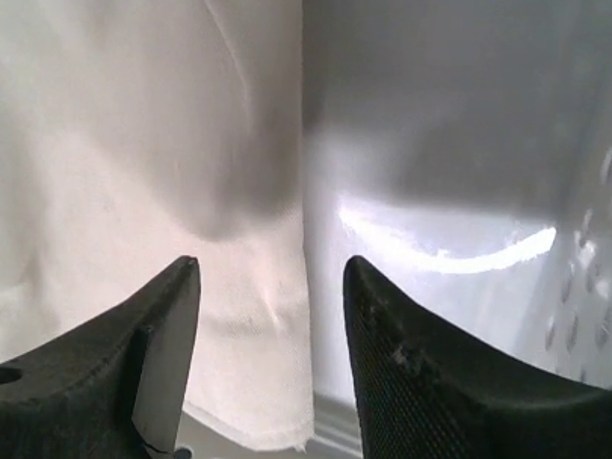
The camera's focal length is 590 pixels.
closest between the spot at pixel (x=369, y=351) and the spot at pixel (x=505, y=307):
The spot at pixel (x=369, y=351).
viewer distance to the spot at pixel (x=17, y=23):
146 mm.
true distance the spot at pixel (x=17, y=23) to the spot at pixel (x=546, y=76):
132 mm.
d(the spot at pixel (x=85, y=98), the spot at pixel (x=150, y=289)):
69 mm.
